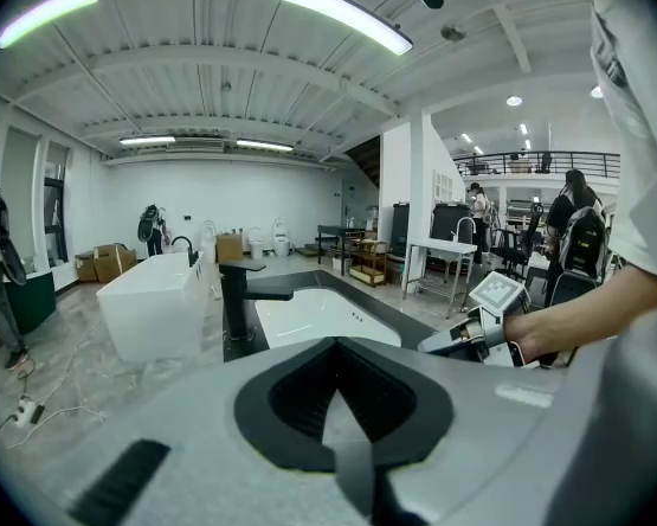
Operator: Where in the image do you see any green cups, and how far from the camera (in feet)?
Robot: not in this picture
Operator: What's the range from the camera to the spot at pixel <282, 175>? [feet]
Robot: 15.7 feet
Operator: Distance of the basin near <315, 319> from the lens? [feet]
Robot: 1.9 feet
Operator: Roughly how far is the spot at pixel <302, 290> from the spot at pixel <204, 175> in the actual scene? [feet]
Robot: 16.4 feet
